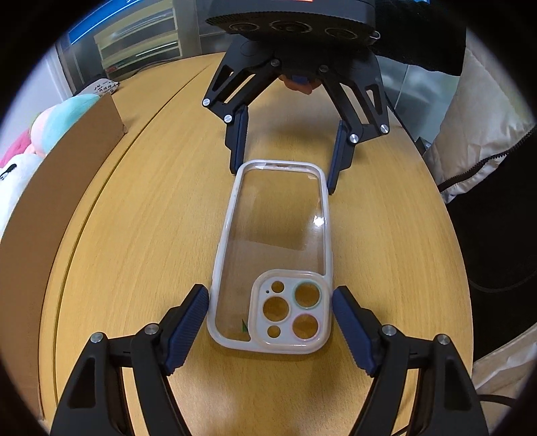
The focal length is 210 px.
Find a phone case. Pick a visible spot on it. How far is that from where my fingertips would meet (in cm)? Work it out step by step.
Where the fingertips would meet: pixel (268, 286), depth ~ 13.1 cm
Phone case: pixel (271, 288), depth ~ 11.4 cm
Ahead = object depth - fingertip depth = 11.4 - 13.1 = -1.7 cm
Right of the fingertips ~ 0.2 cm
Down from the fingertips ~ -0.3 cm
Distance = sqrt(ahead**2 + right**2 + down**2) = sqrt((-1.7)**2 + 0.2**2 + (-0.3)**2) = 1.7 cm
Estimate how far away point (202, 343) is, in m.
0.106
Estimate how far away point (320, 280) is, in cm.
11.7
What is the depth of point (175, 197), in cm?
16.1
